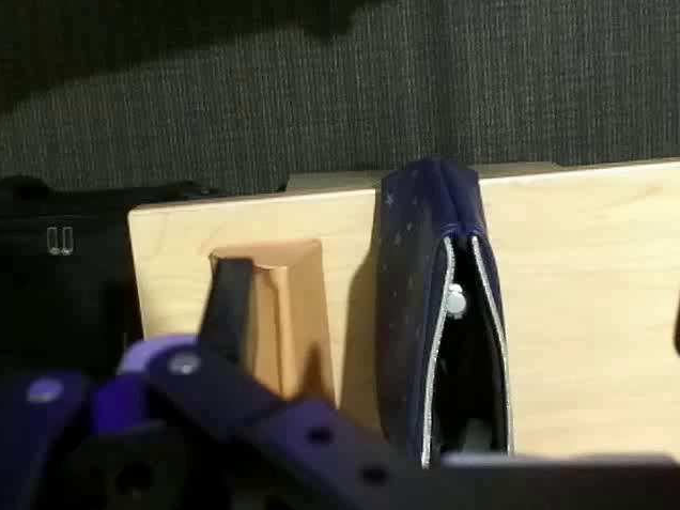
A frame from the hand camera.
Measured from the camera, the closer of the spot at pixel (117, 350) and the spot at pixel (209, 371) is the spot at pixel (209, 371).
From the spot at pixel (209, 371) to the spot at pixel (636, 45) it is 1241 millimeters.
Measured from the camera, the spot at pixel (331, 121) is 1218 millimeters away.
In this image, the depth of the spot at pixel (327, 19) is roughly 1183 millimeters.
The distance between the lens and the spot at pixel (636, 45) is 1208 millimeters.
